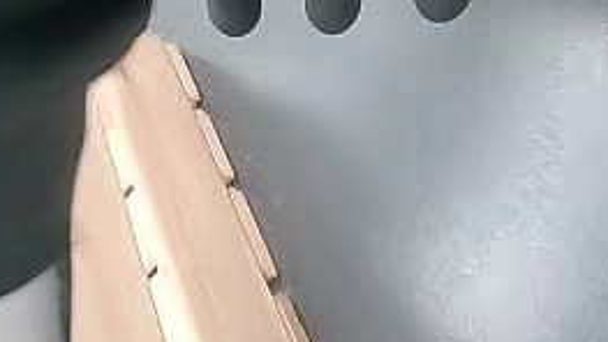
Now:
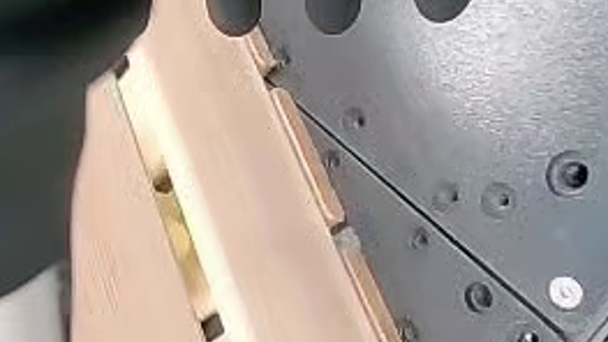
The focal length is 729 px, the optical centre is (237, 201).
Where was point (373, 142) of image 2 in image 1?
out of view
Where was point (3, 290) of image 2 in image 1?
on the gripper
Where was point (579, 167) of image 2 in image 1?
out of view
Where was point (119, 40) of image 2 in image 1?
on the gripper
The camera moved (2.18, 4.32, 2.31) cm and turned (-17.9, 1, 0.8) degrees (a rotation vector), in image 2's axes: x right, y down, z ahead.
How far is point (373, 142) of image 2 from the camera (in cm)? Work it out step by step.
Same point in image 1: out of view, so can't triangulate
Depth by eye ≈ 26.4 cm
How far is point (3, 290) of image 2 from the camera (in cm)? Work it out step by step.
Same point in image 1: it moves with the camera, so can't triangulate
Depth by eye ≈ 6.7 cm
